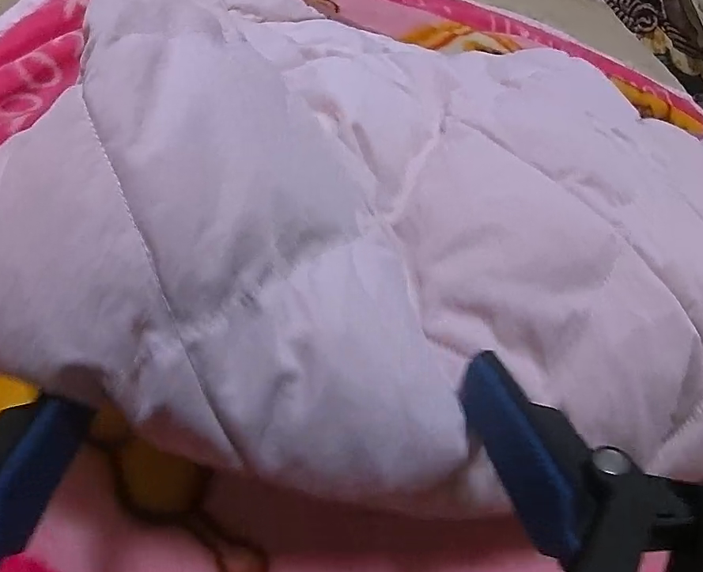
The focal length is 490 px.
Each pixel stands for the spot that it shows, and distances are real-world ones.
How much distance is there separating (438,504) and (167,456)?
0.099 m

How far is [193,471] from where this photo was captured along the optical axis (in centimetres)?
16.3

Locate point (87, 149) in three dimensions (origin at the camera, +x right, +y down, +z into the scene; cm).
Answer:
(-6.1, -3.1, 9.7)

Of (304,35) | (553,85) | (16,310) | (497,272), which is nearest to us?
(16,310)

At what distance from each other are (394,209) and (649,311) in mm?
92

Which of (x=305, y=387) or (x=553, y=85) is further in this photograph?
(x=553, y=85)

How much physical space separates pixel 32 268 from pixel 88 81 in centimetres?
5.4

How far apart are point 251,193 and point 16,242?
56mm

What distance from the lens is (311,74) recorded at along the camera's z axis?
0.162 meters

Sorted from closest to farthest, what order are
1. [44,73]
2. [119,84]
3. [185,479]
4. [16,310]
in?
1. [16,310]
2. [119,84]
3. [185,479]
4. [44,73]

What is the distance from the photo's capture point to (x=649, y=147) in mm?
207

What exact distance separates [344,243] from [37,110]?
0.265 metres

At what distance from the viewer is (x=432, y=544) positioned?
17.3 centimetres

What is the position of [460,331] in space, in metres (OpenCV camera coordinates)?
(0.029, 0.012, 0.127)

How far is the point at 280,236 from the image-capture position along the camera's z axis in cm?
11.0

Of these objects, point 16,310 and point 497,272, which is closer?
point 16,310

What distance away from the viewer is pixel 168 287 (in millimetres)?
94

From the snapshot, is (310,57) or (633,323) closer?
(633,323)

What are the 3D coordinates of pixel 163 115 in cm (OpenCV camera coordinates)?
(-4.5, -4.1, 10.6)

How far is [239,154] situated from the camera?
11.1 centimetres

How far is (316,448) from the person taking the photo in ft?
0.337

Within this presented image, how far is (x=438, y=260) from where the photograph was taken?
134 millimetres

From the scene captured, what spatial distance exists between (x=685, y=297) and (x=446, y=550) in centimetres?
13.0
